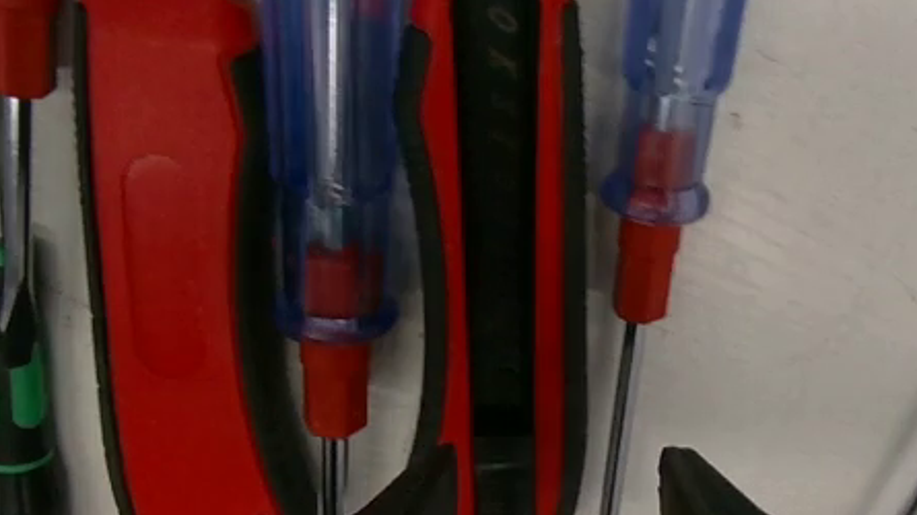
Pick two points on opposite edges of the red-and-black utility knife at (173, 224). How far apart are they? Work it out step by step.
Real size ~ 3.1 cm
Edges: (88, 235), (268, 213)
Apparent size = sqrt((268 - 88)**2 + (235 - 213)**2) = 181 px
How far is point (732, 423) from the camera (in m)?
0.19
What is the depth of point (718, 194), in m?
0.16
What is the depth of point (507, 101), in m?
0.14
